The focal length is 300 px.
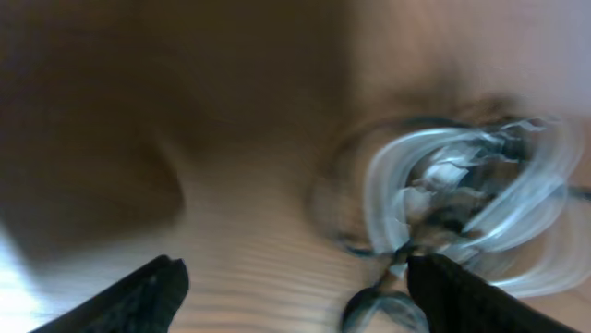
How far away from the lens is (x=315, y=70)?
0.130 metres

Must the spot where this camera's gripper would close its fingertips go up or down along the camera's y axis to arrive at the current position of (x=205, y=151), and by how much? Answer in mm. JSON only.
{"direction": "up", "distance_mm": 39}

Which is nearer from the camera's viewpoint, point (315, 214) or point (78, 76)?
point (78, 76)

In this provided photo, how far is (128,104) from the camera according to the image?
0.094 m

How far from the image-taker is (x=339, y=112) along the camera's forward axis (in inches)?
5.64

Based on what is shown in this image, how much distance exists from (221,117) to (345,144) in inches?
2.59

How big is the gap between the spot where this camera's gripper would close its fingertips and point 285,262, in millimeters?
55

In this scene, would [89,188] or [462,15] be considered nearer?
[89,188]

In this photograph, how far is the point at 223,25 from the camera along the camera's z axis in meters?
0.104

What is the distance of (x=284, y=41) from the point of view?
11.9cm

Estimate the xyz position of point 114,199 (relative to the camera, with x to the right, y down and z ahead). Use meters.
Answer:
(-0.061, 0.011, 0.098)

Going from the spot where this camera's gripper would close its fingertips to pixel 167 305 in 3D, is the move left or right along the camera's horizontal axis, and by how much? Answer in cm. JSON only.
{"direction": "left", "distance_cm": 3.7}

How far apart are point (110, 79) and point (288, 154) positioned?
0.071 m

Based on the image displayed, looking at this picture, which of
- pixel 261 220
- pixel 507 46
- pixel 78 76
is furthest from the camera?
pixel 507 46

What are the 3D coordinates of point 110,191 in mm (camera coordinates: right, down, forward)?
(-61, 8, 97)

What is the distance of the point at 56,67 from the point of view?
0.269 feet

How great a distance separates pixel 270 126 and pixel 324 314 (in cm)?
11.7

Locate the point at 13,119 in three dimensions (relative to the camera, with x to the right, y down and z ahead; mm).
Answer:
(-77, -13, 80)

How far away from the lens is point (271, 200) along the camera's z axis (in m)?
0.134

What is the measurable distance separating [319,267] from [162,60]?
0.124m

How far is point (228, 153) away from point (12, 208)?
0.215ft

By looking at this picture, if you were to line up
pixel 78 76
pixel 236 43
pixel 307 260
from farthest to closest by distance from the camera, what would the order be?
pixel 307 260
pixel 236 43
pixel 78 76

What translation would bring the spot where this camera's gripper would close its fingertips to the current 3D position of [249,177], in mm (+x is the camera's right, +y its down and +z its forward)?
(-19, -29, 30)

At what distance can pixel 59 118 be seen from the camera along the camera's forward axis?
0.085 metres

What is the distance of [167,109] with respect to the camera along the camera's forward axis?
10.1cm

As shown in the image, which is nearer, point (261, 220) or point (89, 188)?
point (89, 188)

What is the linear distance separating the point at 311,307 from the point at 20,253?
131 mm
